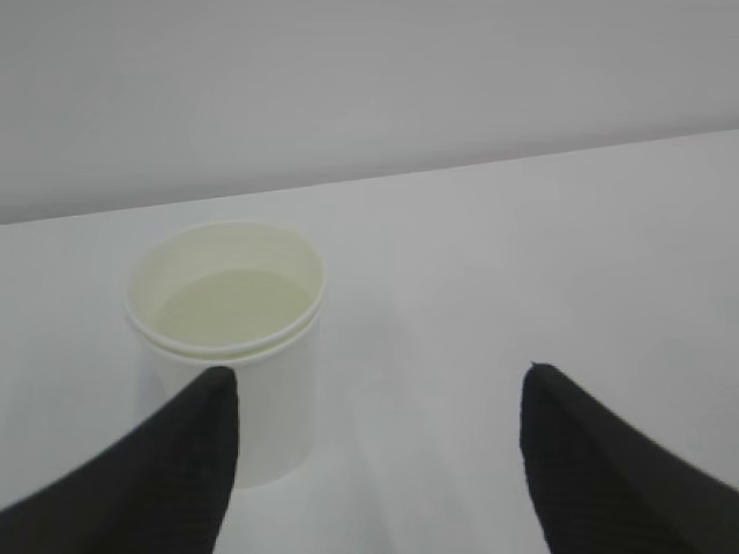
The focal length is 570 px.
remaining end effector advance to the cup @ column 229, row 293?
(a) 0.069m (b) 0.105m
b
For the next grasp on the cup, shift left or shift right?
(a) right (b) left
b
